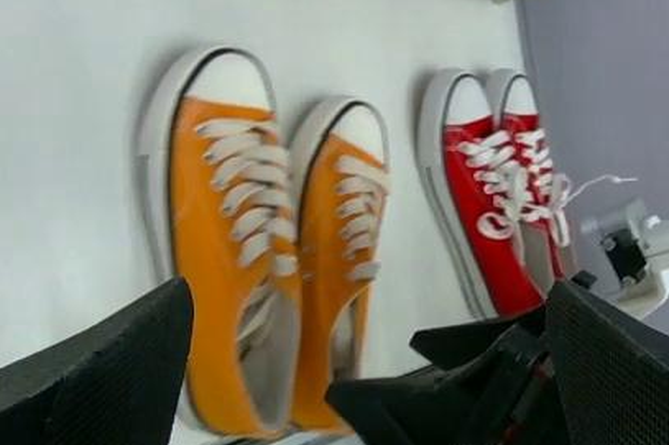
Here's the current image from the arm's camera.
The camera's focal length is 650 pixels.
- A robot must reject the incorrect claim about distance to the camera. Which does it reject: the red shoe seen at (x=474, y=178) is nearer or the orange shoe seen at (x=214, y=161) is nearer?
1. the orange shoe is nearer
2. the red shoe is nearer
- 2. the red shoe is nearer
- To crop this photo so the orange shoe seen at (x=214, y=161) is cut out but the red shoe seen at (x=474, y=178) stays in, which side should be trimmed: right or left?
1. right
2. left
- 2. left
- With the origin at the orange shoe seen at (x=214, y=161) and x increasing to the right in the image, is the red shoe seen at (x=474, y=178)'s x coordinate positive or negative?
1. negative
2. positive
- 2. positive
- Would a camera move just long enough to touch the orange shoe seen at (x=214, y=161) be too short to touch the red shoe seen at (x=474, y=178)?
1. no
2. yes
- 2. yes
